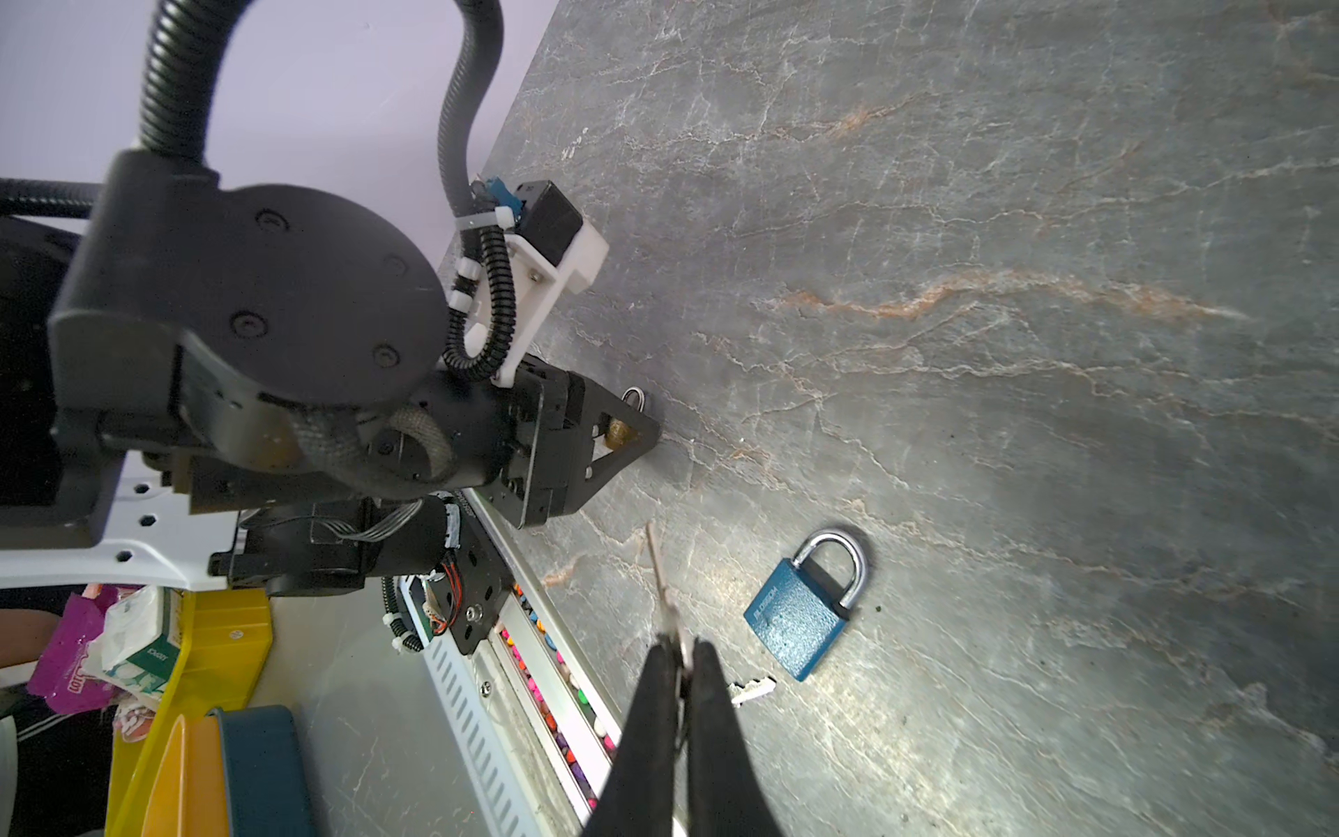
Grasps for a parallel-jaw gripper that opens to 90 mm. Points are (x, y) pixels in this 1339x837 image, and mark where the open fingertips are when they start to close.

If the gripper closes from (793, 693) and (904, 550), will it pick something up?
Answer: No

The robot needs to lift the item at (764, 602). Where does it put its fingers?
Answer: [[769, 546], [868, 649]]

